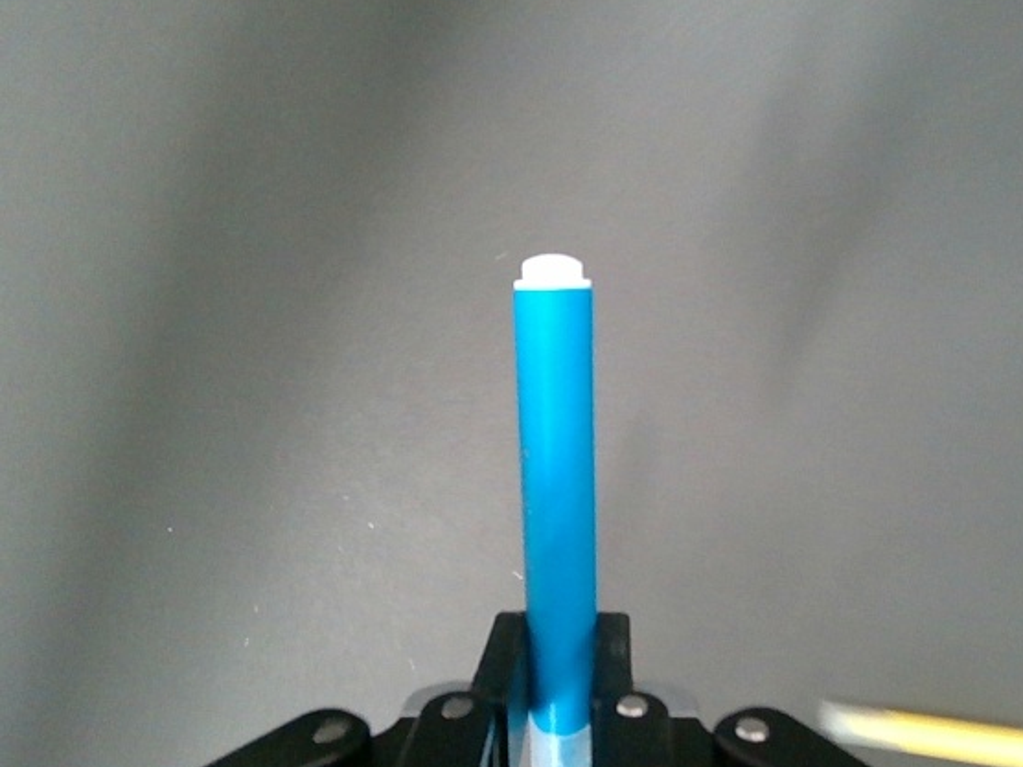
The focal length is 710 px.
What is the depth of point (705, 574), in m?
0.379
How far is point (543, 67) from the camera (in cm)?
32.1
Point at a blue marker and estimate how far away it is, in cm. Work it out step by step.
Location: (554, 293)
Endpoints: (525, 554), (595, 553)
Size in the image = sqrt((595 - 525)^2 + (554 - 553)^2) = 70 px
Actual size ≈ 1.3 cm
Depth = focal length * actual size / size in the image = 710 * 1.3 / 70 = 13.2 cm
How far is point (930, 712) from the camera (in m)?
0.393
